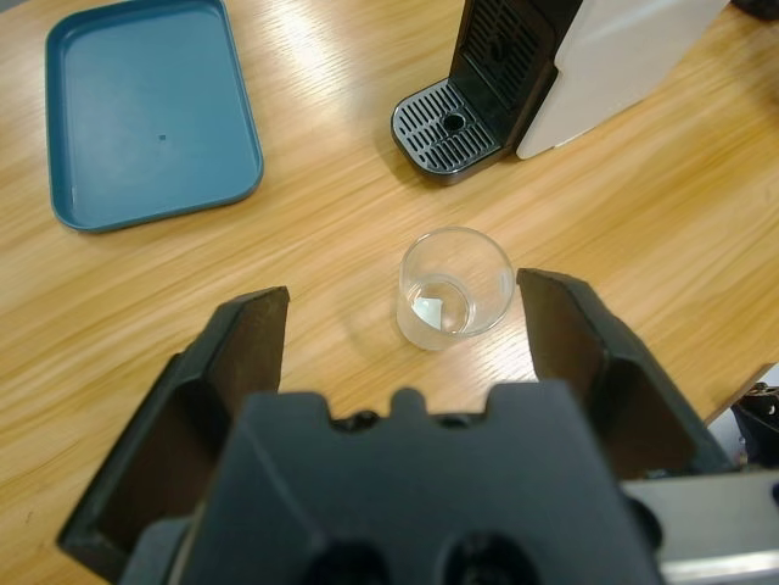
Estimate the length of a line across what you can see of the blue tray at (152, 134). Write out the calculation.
Real span ≈ 17.2 cm
Edge pixels: (48, 131), (244, 87)
Span in the image = √((244 − 48)² + (131 − 87)²) = 201 px
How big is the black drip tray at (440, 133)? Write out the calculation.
Real span ≈ 8.4 cm
Edge pixels: (412, 95), (467, 169)
Span in the image = √((467 − 412)² + (169 − 95)²) = 92 px
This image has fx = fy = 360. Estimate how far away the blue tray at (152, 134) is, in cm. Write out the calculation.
Distance = focal length × real span / span in the image = 360 × 17.2 / 201 = 30.8 cm
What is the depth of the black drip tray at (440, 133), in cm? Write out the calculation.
Distance = focal length × real span / span in the image = 360 × 8.4 / 92 = 32.9 cm
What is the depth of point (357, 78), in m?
0.34
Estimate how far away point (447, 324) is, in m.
0.30
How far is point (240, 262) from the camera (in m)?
0.30
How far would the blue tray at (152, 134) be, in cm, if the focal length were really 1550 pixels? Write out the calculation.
Distance = focal length × real span / span in the image = 1550 × 17.2 / 201 = 132.6 cm
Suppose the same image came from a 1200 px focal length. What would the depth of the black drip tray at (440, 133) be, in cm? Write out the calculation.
Distance = focal length × real span / span in the image = 1200 × 8.4 / 92 = 109.6 cm
